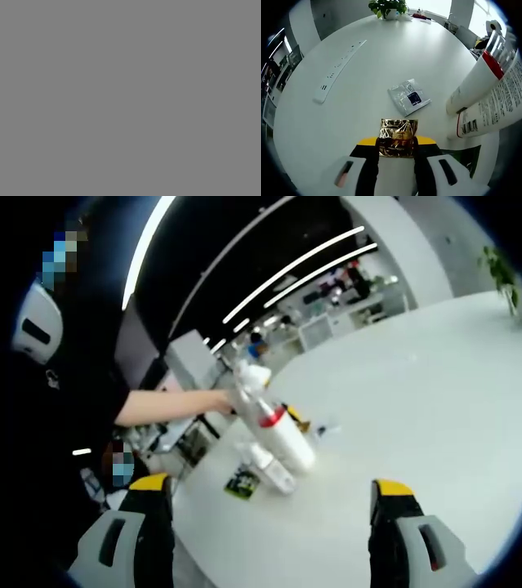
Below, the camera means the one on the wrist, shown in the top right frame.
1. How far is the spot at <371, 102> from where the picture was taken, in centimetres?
about 15.3 cm
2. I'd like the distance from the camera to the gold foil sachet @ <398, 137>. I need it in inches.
about 4.8 in
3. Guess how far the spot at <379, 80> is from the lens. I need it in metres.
about 0.177 m
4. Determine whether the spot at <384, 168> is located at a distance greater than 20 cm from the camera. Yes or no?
no
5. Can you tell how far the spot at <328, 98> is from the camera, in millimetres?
about 156 mm
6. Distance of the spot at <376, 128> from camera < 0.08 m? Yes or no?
no
